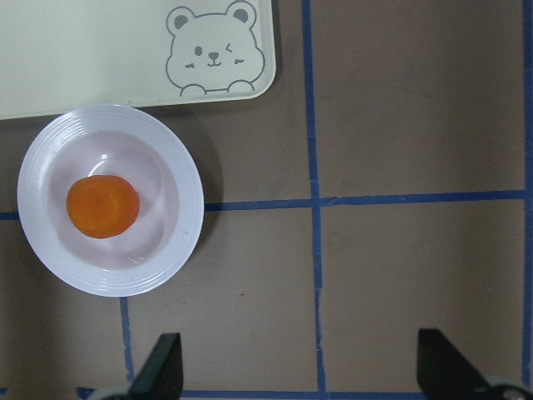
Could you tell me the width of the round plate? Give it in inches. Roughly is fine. 9
